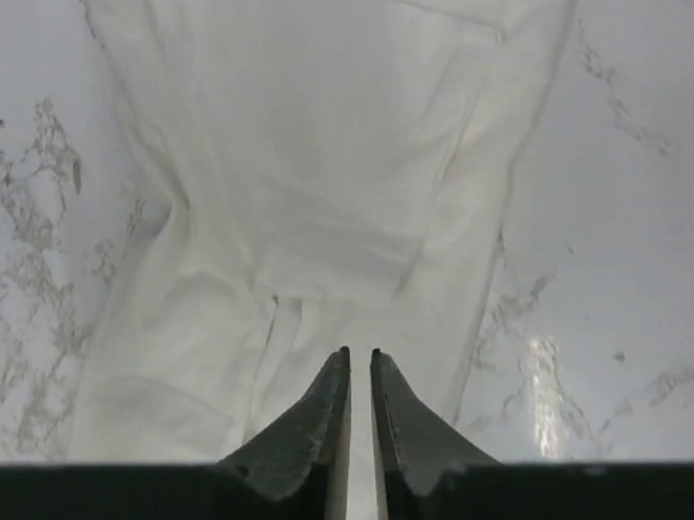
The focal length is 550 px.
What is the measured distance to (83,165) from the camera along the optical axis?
13.48 inches

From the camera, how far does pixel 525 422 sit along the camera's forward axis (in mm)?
293

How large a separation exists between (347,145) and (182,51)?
114mm

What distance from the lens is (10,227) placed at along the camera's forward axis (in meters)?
0.352

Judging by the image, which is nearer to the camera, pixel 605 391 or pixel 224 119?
pixel 605 391

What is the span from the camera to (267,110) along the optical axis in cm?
32.1

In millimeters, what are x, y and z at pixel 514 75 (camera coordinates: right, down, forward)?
(89, -98, 296)

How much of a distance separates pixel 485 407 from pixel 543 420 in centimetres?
3.2

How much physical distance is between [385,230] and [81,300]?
7.60 inches

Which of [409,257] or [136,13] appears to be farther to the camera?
[136,13]

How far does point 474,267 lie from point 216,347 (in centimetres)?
15.6

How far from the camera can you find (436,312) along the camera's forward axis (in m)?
0.303

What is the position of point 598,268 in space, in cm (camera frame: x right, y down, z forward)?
(13.3, 0.4, 28.7)

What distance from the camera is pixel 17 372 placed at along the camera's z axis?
351mm

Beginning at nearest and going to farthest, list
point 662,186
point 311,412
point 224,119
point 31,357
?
point 311,412, point 662,186, point 224,119, point 31,357

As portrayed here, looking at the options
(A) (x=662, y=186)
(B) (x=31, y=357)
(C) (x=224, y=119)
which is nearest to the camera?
(A) (x=662, y=186)

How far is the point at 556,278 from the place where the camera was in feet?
0.955

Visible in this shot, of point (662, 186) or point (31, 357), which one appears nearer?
point (662, 186)

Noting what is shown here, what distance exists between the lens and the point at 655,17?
28.3 cm

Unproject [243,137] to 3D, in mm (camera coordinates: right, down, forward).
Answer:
(-59, -70, 324)

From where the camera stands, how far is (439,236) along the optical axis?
11.91 inches

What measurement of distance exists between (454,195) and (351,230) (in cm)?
6.0

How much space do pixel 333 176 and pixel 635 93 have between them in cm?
16.5
